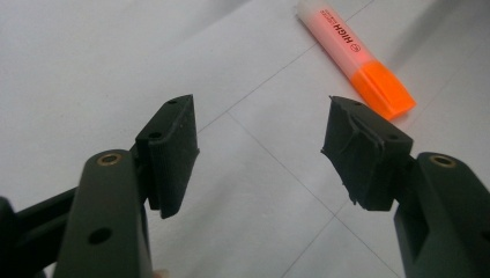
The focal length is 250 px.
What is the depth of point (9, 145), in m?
0.150
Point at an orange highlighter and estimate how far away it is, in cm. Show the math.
Position in the image: (378, 86)
Edges: (340, 67), (365, 47)
Apparent span = sqrt((365 - 340)^2 + (67 - 47)^2) = 32 px
Physical span ≈ 2.3 cm
Distance = focal length * physical span / apparent span = 250 * 2.3 / 32 = 18.0 cm
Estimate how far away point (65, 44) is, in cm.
18.8
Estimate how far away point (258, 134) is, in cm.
16.1
